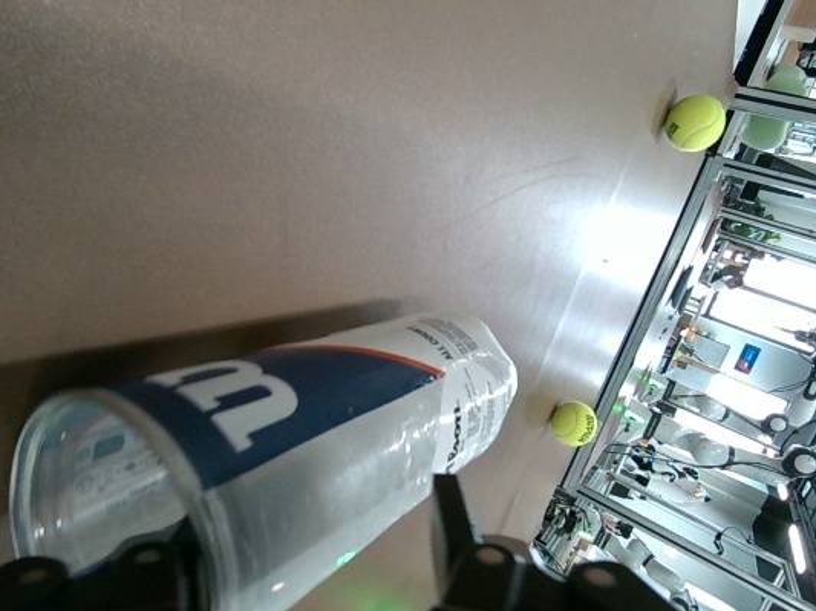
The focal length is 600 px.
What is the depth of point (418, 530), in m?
0.531
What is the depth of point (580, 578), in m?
0.108
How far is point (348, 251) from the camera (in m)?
0.248
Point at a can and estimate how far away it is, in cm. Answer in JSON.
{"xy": [291, 450], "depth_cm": 14.9}
